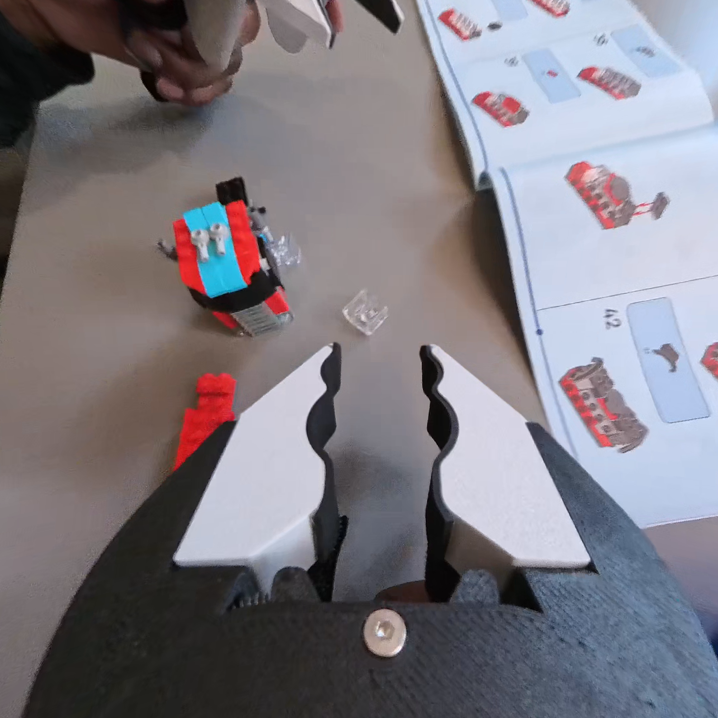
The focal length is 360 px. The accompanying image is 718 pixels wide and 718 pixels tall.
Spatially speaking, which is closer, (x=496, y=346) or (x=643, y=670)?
(x=643, y=670)

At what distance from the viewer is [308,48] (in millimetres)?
278

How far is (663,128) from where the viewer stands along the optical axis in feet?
0.62

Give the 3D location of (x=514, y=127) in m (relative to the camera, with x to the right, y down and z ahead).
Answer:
(0.088, -0.128, 0.206)

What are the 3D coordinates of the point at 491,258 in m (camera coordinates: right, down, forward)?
(0.071, -0.052, 0.191)

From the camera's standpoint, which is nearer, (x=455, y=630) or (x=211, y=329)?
(x=455, y=630)

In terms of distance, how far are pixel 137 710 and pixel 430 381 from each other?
10.2 centimetres

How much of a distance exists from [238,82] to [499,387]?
279 mm

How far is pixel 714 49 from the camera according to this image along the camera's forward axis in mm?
214

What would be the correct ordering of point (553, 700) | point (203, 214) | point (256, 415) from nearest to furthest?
point (553, 700) → point (256, 415) → point (203, 214)

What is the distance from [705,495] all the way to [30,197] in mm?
414

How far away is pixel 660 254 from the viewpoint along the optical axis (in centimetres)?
15.9

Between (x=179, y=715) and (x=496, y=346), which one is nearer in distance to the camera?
(x=179, y=715)

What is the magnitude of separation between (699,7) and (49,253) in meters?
0.43

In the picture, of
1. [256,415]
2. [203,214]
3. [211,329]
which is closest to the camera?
[256,415]

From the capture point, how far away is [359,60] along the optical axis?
0.870 feet

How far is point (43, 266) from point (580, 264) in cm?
30.5

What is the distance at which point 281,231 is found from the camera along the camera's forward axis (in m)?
0.22

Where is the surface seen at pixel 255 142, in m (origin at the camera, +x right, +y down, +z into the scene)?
(-0.065, -0.140, 0.253)

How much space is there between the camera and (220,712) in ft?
0.14

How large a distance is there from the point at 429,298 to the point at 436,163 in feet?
0.30

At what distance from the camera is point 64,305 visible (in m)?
0.23

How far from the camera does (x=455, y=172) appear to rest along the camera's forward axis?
216mm
